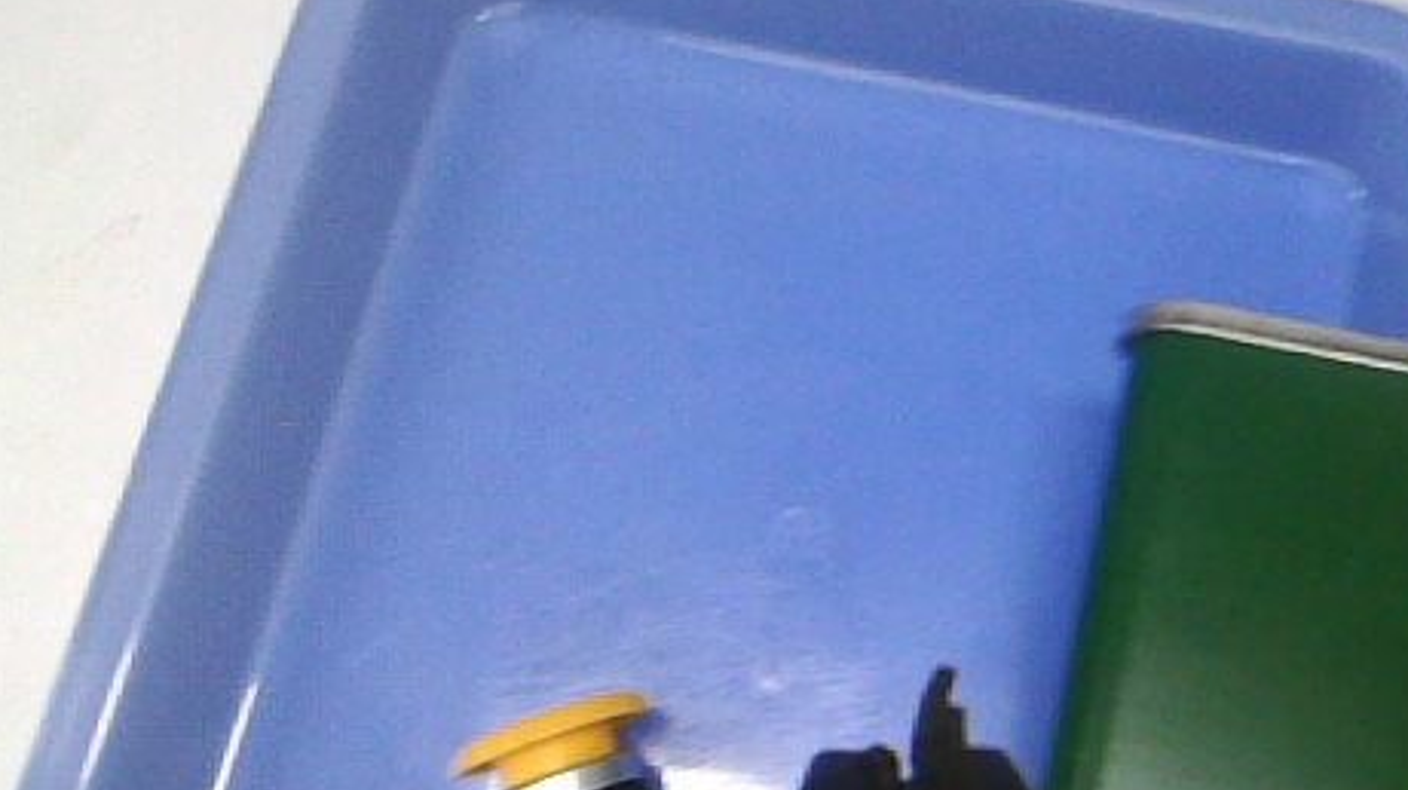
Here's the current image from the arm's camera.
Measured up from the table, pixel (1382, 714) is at fifty-nine millimetres.
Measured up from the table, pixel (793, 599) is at zero millimetres.
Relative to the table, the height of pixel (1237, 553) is sixty-one millimetres.
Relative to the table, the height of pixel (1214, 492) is sixty-two millimetres.
